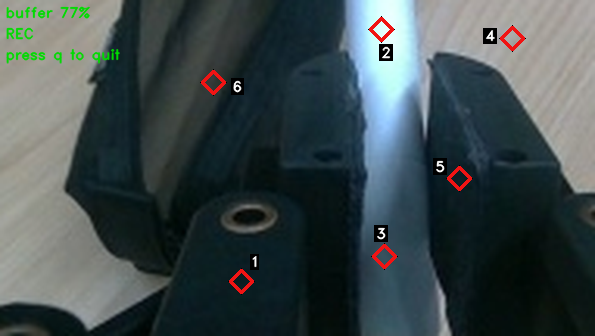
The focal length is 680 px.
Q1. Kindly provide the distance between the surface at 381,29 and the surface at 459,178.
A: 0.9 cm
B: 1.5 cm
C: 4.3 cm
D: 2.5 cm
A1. C

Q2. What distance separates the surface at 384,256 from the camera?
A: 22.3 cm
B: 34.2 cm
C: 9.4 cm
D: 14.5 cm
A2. C

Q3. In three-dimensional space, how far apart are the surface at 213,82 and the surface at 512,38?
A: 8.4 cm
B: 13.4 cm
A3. B

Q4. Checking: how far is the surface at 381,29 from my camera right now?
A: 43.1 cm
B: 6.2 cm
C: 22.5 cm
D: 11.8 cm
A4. D

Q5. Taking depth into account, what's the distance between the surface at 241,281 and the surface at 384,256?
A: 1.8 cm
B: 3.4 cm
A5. B

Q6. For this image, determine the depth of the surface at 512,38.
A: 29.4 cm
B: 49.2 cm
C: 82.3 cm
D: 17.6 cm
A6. A

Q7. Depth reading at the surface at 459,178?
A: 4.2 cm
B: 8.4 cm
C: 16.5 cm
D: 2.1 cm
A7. B

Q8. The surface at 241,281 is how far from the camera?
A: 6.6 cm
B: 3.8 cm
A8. A

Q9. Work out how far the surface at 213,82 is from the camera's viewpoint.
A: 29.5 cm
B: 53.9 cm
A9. A

